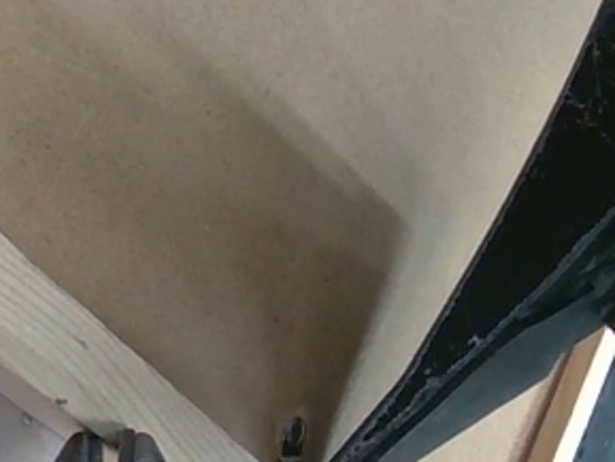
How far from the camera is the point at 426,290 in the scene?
241 mm

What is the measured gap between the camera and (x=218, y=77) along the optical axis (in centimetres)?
16.7

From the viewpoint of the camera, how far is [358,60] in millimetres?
206

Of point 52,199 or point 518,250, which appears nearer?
point 52,199

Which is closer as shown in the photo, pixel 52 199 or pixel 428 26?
pixel 52 199

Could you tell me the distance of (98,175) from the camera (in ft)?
0.478

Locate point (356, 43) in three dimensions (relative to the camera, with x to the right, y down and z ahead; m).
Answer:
(0.009, -0.039, 0.206)

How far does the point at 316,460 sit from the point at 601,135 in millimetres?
94

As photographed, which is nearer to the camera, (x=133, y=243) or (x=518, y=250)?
(x=133, y=243)

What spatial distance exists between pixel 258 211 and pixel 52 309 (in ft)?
0.203

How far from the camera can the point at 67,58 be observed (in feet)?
0.453

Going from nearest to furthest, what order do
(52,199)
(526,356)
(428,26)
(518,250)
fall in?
(52,199)
(518,250)
(526,356)
(428,26)

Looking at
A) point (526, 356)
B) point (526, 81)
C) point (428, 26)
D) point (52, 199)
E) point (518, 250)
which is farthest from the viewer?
point (526, 81)

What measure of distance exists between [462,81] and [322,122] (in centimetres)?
5.9

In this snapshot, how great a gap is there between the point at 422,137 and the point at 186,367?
0.091 meters

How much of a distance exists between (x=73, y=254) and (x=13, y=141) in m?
0.021

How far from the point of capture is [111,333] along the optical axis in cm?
15.1

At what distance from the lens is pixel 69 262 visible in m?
0.142

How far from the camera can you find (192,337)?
0.556ft

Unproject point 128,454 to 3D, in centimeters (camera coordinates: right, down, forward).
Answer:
(-2.6, 3.3, 13.1)

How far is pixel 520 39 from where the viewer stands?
265mm

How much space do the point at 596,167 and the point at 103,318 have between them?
0.083m

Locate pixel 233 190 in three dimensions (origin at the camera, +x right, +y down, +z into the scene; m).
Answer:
(-0.014, -0.007, 0.174)
